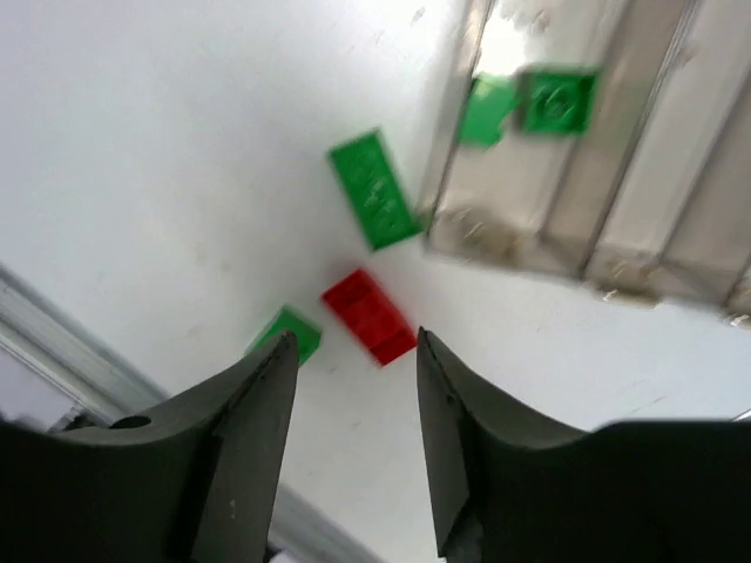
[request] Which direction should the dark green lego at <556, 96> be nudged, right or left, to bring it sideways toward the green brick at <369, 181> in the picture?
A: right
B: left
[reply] B
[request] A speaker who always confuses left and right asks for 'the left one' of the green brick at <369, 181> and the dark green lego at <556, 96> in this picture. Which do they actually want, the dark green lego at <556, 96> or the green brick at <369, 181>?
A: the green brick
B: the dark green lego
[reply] B
